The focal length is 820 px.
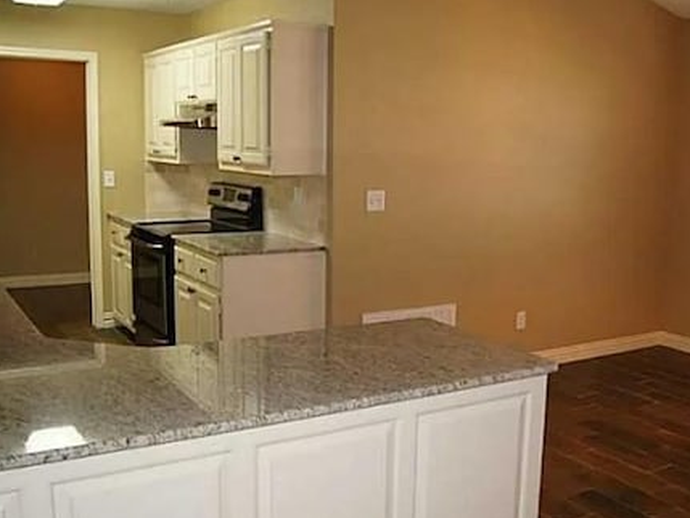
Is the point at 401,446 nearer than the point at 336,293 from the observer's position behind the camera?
Yes

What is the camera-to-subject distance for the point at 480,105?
16.4 ft

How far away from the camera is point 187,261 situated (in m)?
5.01

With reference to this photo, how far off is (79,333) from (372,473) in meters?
4.91

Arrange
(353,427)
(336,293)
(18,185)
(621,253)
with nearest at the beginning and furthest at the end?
(353,427) < (336,293) < (621,253) < (18,185)

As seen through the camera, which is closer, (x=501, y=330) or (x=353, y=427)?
(x=353, y=427)

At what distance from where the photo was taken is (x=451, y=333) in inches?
99.2

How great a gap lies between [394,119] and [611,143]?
182 centimetres

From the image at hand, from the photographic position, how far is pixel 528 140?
5.24 metres

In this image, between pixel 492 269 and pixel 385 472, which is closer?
pixel 385 472

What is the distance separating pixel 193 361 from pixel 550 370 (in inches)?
37.8

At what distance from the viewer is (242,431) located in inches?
72.8

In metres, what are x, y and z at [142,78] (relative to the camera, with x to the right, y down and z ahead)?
(-1.52, -1.36, 6.37)

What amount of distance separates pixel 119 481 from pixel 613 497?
247 centimetres

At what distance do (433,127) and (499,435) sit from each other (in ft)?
9.69

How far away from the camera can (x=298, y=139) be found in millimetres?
4574

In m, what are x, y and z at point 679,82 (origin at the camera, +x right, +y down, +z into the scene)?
(2.43, -1.28, 5.83)

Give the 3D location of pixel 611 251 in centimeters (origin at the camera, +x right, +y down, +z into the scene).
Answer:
(191, -5, 576)

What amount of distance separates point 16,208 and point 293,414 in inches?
287

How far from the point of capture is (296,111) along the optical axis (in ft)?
14.9

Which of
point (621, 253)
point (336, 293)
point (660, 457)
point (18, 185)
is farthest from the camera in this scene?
point (18, 185)

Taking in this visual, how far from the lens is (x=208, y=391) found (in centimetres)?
198

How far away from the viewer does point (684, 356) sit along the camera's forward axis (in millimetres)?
5792
